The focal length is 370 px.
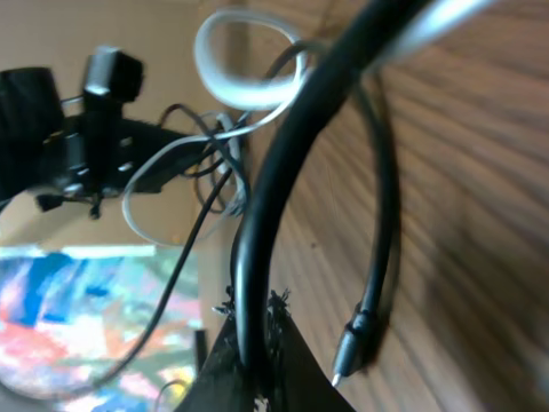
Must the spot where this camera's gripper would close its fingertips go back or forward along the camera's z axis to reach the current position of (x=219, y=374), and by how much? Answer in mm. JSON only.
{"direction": "back", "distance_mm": 29}

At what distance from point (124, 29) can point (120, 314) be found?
30.77 inches

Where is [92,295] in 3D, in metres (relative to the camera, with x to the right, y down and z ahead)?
(-0.521, 0.257, 1.024)

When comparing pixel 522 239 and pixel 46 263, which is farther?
pixel 46 263

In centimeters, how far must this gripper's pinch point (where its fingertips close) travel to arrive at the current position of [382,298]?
4.0

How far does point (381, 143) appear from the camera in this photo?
106 mm

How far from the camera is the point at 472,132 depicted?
7.6 centimetres

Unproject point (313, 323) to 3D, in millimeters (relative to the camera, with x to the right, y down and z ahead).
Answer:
(16, 49, 157)

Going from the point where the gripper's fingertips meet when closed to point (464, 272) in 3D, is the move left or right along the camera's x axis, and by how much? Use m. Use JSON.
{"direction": "right", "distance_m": 0.045}

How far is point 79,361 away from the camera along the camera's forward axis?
1125mm

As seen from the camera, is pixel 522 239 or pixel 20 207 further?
pixel 20 207

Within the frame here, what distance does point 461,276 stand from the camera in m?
0.079

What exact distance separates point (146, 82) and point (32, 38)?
0.736 feet

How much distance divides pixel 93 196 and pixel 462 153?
29.7 centimetres

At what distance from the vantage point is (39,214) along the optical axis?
2.870 ft

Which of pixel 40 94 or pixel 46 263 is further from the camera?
pixel 46 263

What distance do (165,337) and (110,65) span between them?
3.367 ft

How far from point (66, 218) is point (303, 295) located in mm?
906

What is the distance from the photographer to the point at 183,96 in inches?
31.21

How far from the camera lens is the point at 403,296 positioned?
0.098 m

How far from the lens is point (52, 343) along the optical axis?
107.0cm

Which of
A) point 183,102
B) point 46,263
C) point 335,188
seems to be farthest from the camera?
point 46,263

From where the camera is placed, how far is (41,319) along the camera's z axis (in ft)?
3.356

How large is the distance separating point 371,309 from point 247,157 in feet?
0.659

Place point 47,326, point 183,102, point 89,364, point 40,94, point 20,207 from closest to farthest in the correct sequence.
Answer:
point 40,94
point 183,102
point 20,207
point 47,326
point 89,364

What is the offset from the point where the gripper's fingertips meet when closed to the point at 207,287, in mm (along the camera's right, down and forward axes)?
(-106, 103, 524)

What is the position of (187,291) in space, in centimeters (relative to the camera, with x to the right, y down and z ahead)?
(-26.2, 25.4, 109.4)
